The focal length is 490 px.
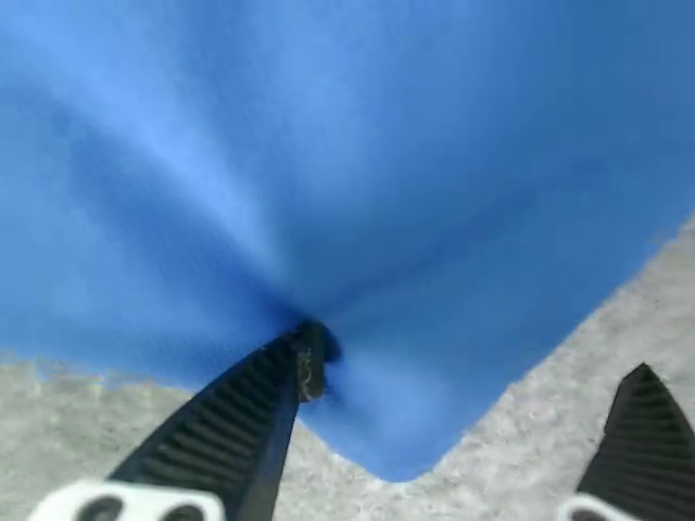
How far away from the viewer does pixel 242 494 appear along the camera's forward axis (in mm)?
81

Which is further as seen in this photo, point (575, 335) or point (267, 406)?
point (575, 335)

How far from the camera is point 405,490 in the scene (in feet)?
0.59

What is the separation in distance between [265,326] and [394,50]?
0.251 ft

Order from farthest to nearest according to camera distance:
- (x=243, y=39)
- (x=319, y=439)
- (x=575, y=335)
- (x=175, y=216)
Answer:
(x=319, y=439)
(x=575, y=335)
(x=175, y=216)
(x=243, y=39)

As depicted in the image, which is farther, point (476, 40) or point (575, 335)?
point (575, 335)

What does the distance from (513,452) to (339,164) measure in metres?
0.12

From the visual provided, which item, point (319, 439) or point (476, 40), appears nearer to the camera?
point (476, 40)

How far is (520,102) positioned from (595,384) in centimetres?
9.1

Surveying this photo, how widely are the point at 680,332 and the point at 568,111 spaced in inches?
2.93

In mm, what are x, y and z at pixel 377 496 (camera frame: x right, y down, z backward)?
(7, 87, -182)

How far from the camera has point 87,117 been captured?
4.00 inches

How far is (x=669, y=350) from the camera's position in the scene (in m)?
0.14

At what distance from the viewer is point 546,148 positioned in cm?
10.7

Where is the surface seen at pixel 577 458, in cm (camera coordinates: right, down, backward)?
(7.5, 6.8, -16.9)

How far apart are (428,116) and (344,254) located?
0.04m

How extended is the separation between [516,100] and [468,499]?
14.8 centimetres

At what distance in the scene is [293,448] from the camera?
0.539ft

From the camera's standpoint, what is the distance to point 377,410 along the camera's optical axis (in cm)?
15.4

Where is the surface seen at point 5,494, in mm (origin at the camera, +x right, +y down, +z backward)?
(-129, 86, -178)

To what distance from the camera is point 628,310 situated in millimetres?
130

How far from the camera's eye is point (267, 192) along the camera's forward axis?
113 mm

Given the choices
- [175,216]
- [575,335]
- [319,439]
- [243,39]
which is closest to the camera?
[243,39]
